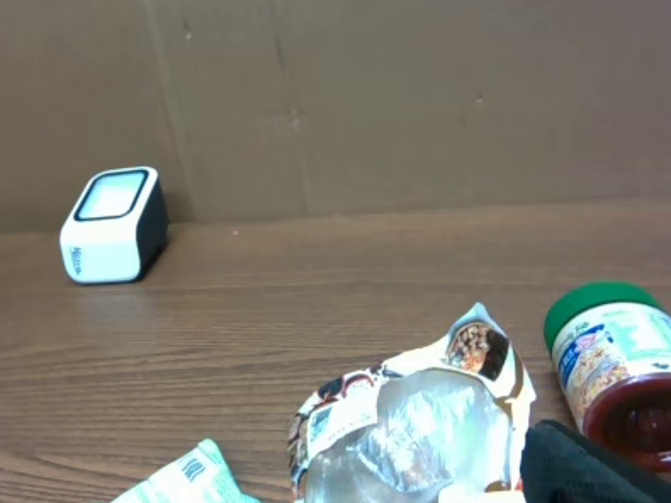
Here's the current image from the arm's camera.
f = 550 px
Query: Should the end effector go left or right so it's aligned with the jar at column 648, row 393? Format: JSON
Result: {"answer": "right"}
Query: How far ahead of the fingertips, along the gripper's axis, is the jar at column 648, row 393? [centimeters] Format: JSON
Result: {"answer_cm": 13}
